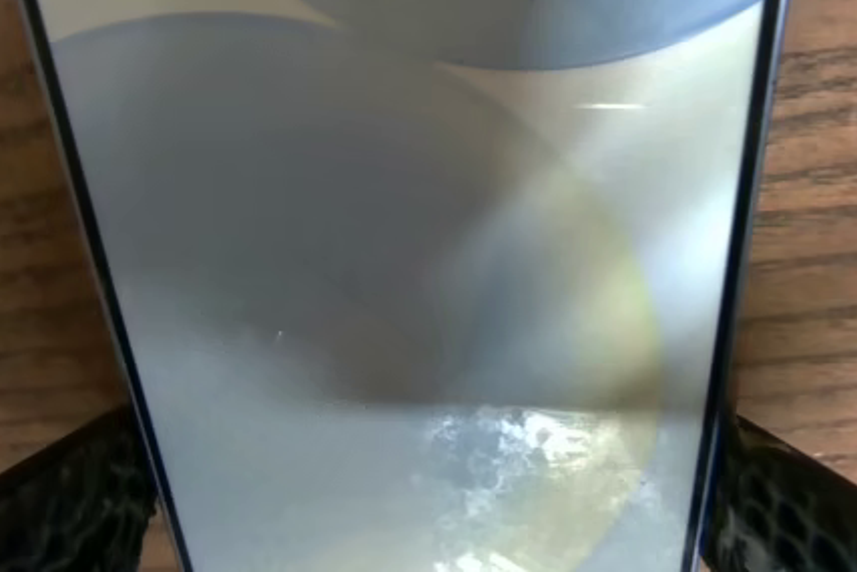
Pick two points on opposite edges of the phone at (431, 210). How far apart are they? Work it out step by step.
Physical span ≈ 7.5 cm
Opposite edges: (79, 210), (751, 210)
Span in pixels = 751 − 79 = 672 px
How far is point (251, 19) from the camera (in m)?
0.06
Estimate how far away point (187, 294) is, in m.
0.08
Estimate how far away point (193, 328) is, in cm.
7.9
